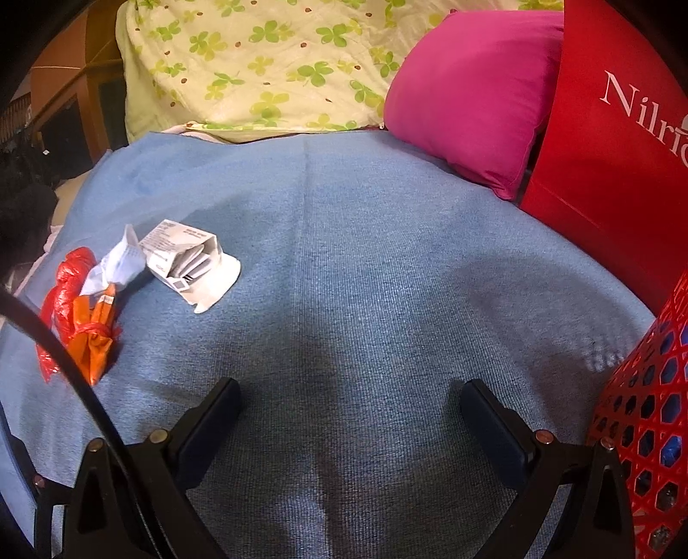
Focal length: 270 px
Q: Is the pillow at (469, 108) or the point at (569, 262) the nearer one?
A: The point at (569, 262).
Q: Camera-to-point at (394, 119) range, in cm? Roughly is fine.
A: 38 centimeters.
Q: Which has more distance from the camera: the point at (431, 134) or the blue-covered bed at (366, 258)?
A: The point at (431, 134).
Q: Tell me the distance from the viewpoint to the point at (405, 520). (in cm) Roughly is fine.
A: 7 centimeters.
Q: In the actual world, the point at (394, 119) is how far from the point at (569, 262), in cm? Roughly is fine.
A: 37 centimeters.
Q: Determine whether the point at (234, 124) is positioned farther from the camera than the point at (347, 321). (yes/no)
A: Yes.
